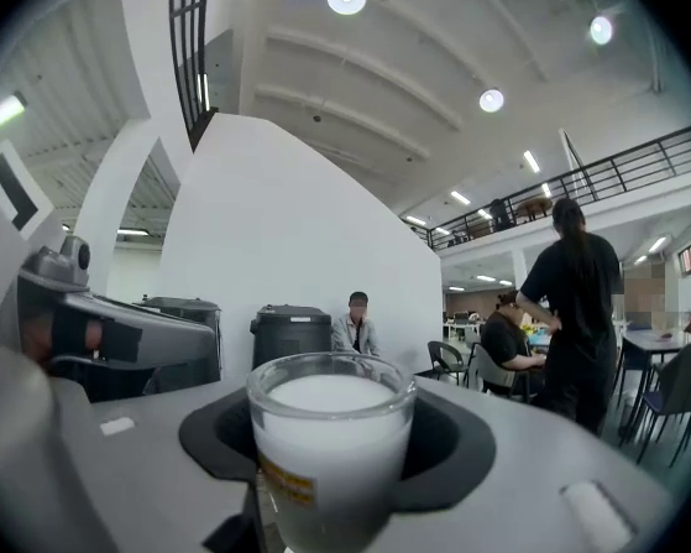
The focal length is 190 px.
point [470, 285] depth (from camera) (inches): 260
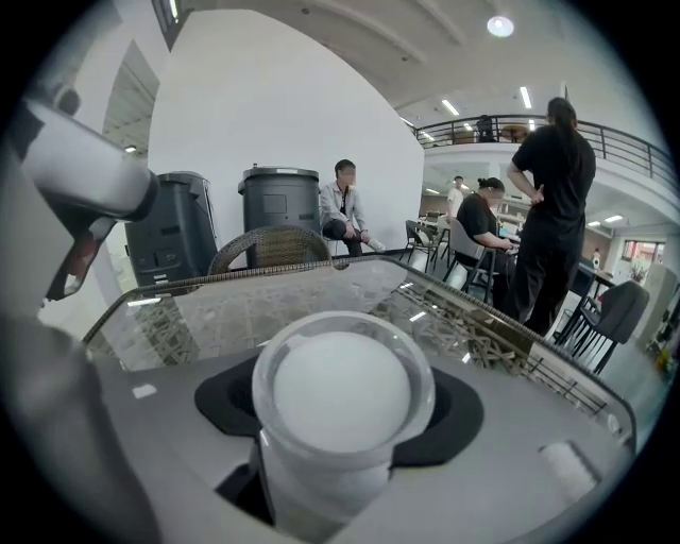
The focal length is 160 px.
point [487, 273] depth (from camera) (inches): 41
